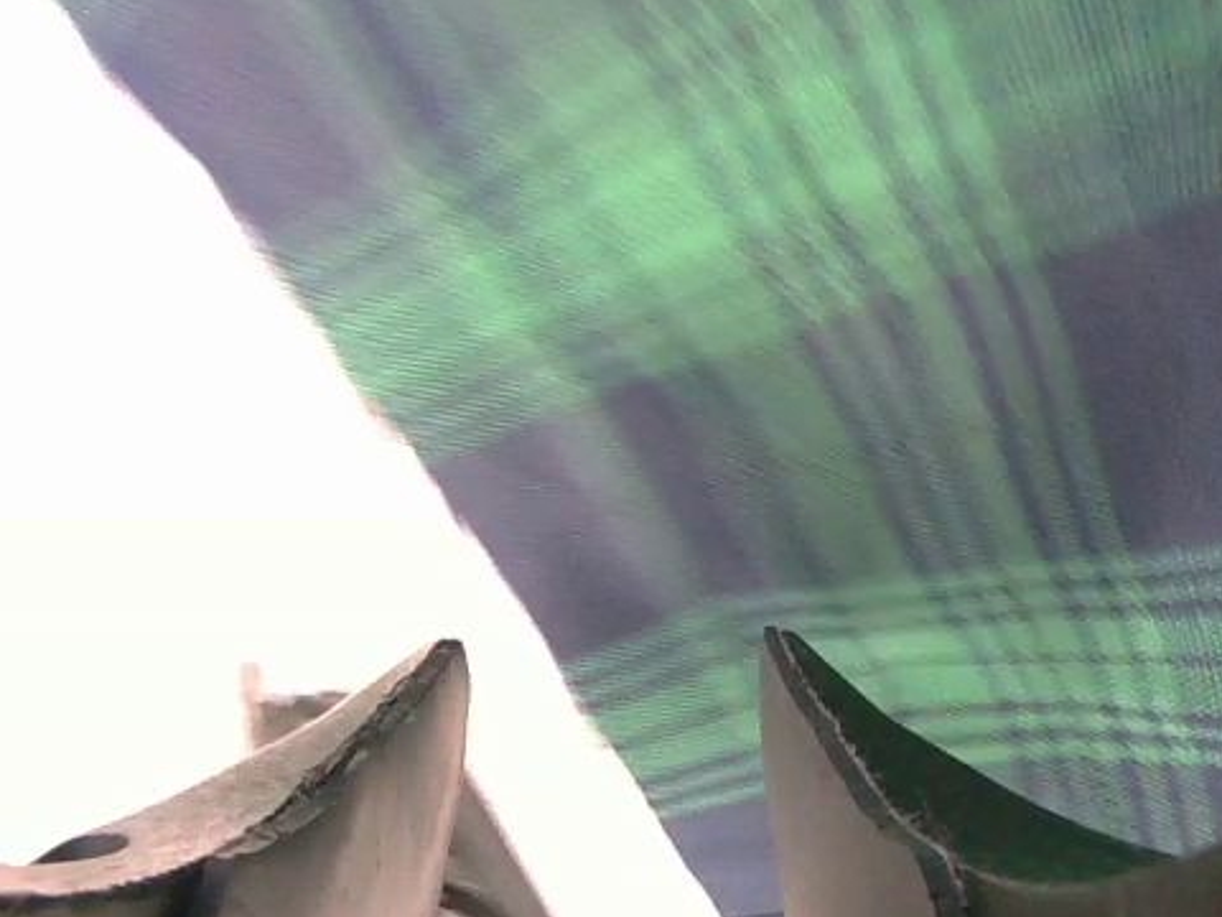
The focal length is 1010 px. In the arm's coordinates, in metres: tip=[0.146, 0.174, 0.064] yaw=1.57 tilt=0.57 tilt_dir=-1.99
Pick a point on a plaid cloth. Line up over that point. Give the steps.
Plaid cloth: at (943, 291)
Going straight down, the gripper lands at: (715, 535)
Error right in the picture ≈ 0.033 m
Error up in the picture ≈ 0.053 m
Picture right, in the arm's axes = (cos(yaw), sin(yaw)) = (cos(1.57), sin(1.57)) = (0.001, 1.000)
Picture up, in the arm's axes = (-sin(yaw), cos(yaw)) = (-1.000, 0.001)
Move = error right * picture right + error up * picture up = 0.033 * (0.001, 1.000) + 0.053 * (-1.000, 0.001) = (-0.053, 0.033) m
Target = tip + move = (0.146, 0.174) + (-0.053, 0.033) = (0.093, 0.207) m
Distance to move = sqrt((-0.053)^2 + 0.033^2) = 0.062 m
Lined up before moving (within 0.02 m)? 0.062 >= 0.02, so no
